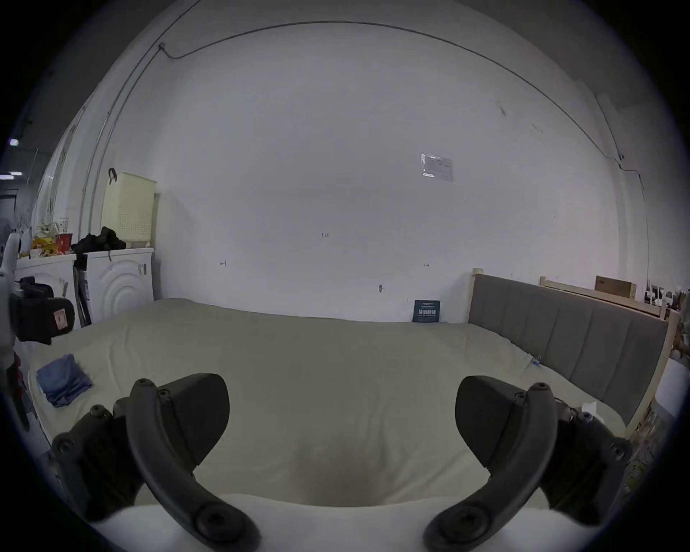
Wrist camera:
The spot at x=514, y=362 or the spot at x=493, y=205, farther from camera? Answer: spot at x=493, y=205
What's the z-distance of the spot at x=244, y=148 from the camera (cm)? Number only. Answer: 106.6
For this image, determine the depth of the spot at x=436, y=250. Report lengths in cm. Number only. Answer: 116.1
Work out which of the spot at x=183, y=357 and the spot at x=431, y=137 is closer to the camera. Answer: spot at x=183, y=357
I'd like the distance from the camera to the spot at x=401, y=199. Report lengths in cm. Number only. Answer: 112.6
